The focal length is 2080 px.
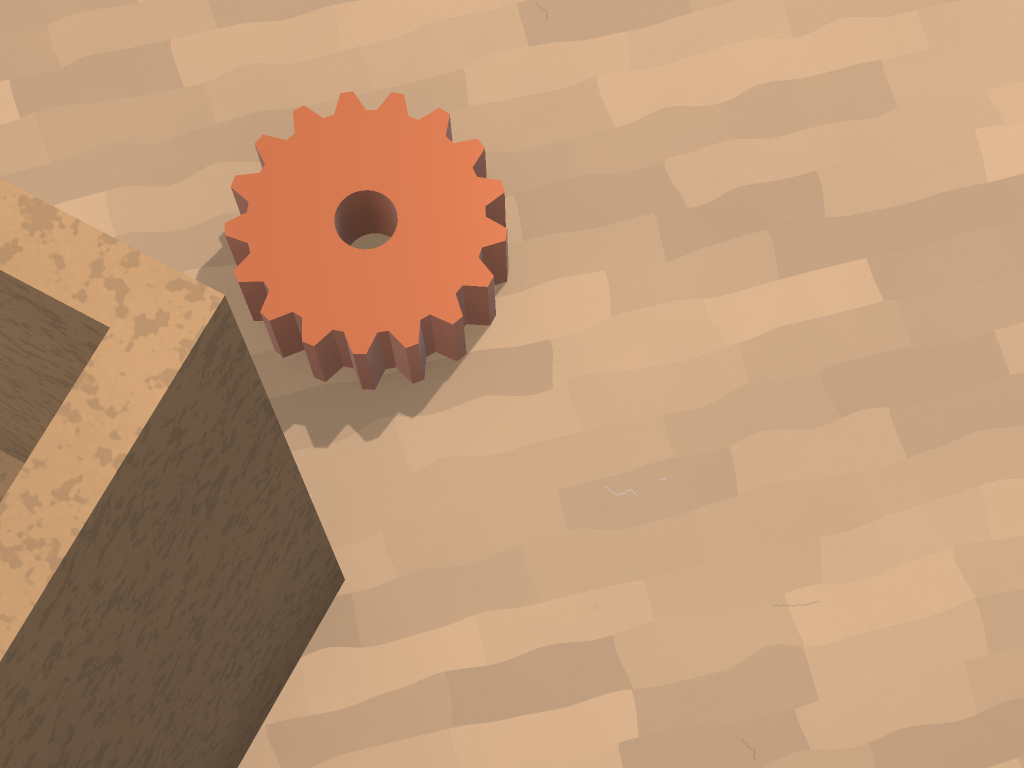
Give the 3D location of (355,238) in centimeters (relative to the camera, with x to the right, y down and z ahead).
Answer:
(-3.3, -3.1, 44.0)

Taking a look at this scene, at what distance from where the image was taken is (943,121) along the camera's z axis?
1.470 ft

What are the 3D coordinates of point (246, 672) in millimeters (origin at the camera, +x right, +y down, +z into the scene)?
(-48, 52, 374)

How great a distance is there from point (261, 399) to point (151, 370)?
43 millimetres

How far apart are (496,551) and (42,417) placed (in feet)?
0.347

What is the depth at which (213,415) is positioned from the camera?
0.910ft

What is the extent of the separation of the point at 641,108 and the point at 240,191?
9.0cm

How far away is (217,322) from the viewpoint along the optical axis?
26.0cm

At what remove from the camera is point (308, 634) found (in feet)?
1.349

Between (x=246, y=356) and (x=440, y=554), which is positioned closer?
(x=246, y=356)

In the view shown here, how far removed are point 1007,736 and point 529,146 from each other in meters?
0.157

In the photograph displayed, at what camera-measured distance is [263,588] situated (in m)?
0.355

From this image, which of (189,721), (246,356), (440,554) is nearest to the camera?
(246,356)

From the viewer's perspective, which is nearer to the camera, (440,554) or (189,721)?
(189,721)

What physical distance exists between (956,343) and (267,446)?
0.178m

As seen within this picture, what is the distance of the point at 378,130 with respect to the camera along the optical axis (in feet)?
1.387

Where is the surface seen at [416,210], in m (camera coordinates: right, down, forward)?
(-0.019, -0.035, 0.418)

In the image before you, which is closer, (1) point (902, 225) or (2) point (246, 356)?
(2) point (246, 356)

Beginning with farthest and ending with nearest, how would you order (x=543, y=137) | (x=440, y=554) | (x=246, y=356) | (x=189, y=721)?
(x=543, y=137) → (x=440, y=554) → (x=189, y=721) → (x=246, y=356)

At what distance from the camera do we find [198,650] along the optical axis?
0.332 metres

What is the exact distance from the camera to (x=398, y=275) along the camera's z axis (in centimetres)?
41.3

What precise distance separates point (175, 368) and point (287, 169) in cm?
17.1

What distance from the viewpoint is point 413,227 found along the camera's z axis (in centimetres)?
41.6
